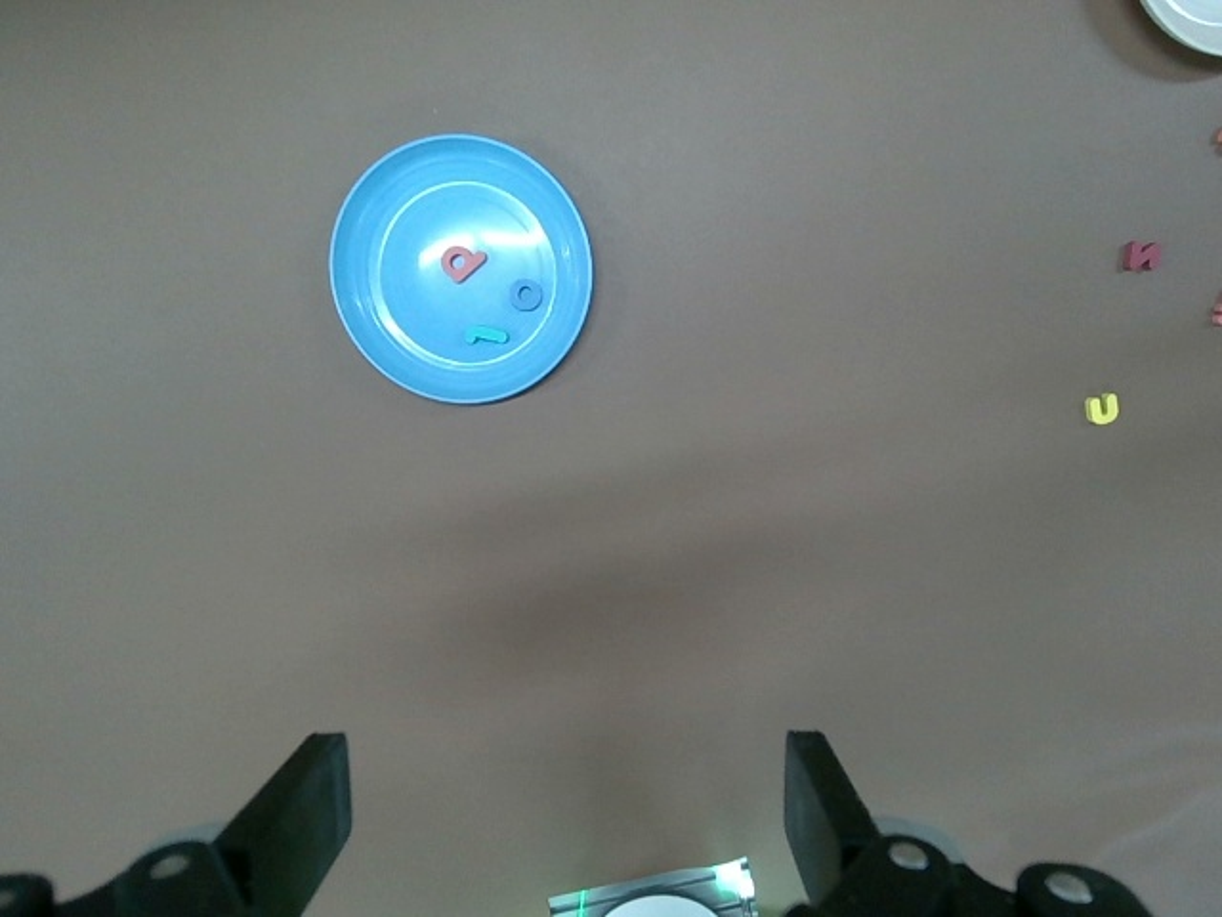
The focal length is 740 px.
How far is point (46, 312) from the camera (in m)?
0.574
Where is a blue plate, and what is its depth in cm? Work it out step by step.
Position in the image: (461, 243)
Edge pixels: (461, 136), (461, 402)
Size in pixels = 402 − 136 = 266 px
True size ≈ 19.8 cm
Distance = focal length × true size ÷ size in pixels = 740 × 19.8 ÷ 266 = 55.1 cm
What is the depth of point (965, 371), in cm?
61.5
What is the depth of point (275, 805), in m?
0.120
